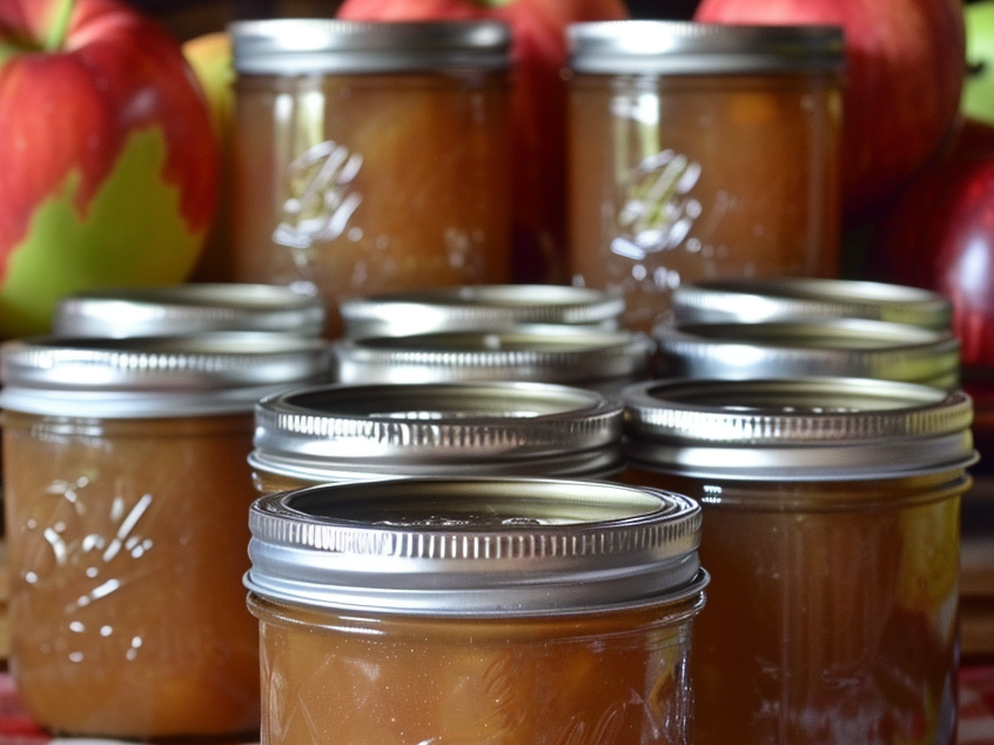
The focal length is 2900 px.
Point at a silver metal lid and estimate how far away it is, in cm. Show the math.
Position in the image: (474, 546)
Edges: (249, 546), (693, 546)
Size in pixels = 693 - 249 = 444 px
Real size ~ 7.4 cm
Distance from the camera = focal length * real size / size in pixels = 2900 * 7.4 / 444 = 48.3 cm
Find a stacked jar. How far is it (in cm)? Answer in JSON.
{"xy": [819, 609], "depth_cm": 54.1}
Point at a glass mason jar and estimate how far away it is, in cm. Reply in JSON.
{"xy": [476, 737], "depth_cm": 47.5}
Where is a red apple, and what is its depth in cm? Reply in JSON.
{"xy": [48, 152], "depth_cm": 67.8}
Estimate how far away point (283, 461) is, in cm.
54.8
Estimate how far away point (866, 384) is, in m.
0.575
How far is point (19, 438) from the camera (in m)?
0.623
